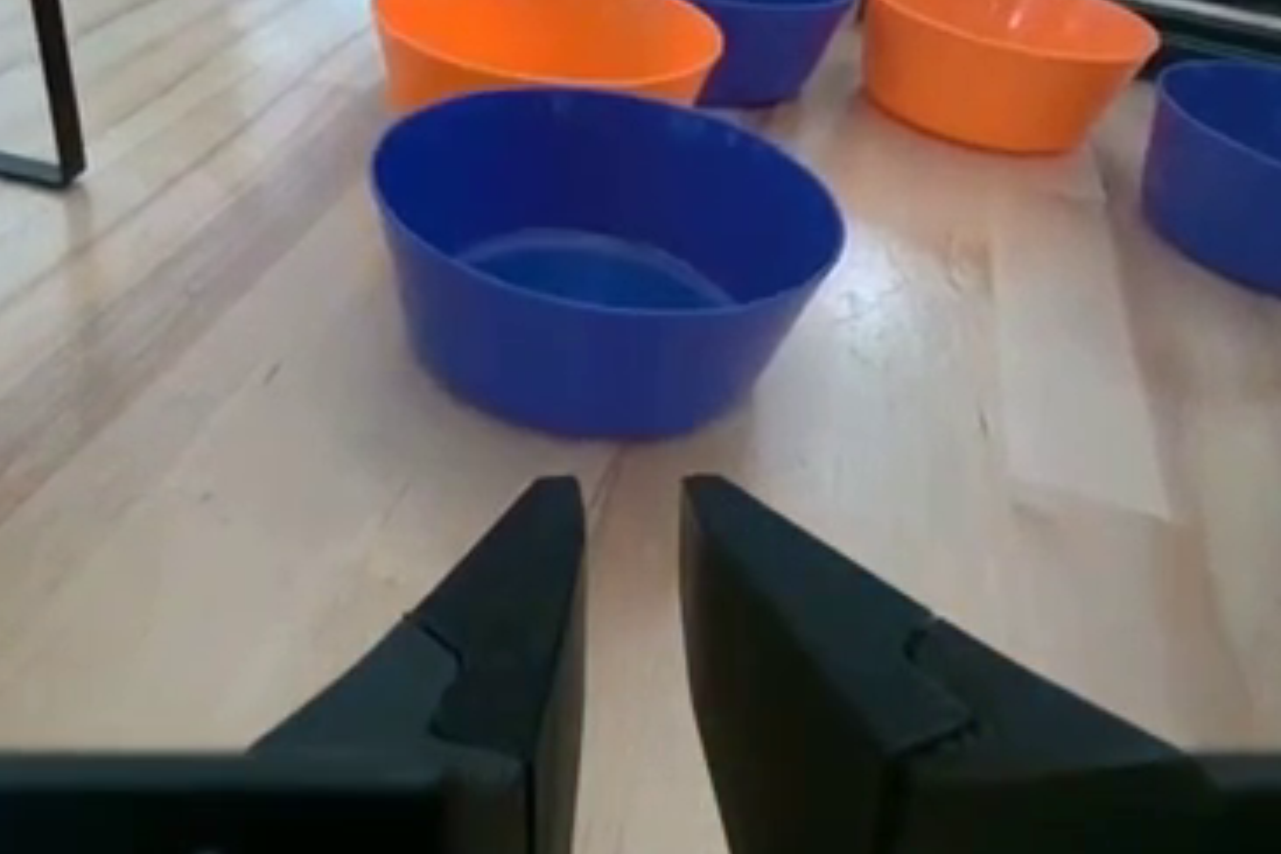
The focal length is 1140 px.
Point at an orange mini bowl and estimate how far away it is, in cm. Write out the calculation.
Location: (1002, 54)
Edges: (866, 18), (1114, 95)
Size in the image = √((1114 − 866)² + (95 − 18)²) = 260 px
Real size ≈ 9.9 cm
Distance from the camera = focal length × real size ÷ size in the image = 1140 × 9.9 ÷ 260 = 43.4 cm
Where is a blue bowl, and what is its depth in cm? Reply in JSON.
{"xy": [614, 239], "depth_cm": 34.5}
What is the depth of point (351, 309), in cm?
31.2
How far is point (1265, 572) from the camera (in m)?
0.268
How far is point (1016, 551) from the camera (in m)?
0.263
